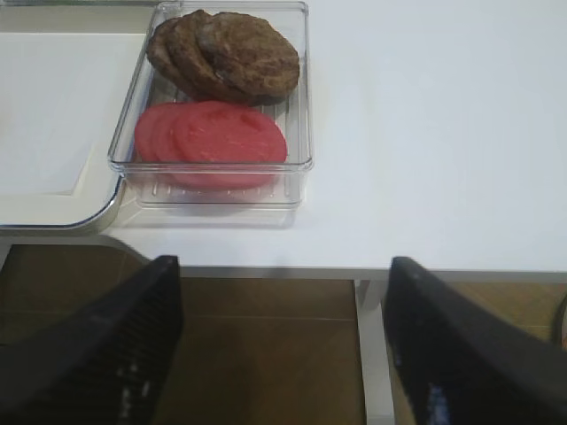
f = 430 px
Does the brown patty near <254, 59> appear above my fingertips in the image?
Yes.
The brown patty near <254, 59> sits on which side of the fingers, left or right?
Left.
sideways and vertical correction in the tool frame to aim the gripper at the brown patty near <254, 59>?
2.3 cm to the left, 4.4 cm up.
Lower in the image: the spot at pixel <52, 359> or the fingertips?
The spot at pixel <52, 359>.
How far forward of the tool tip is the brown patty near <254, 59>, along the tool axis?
26.0 cm.
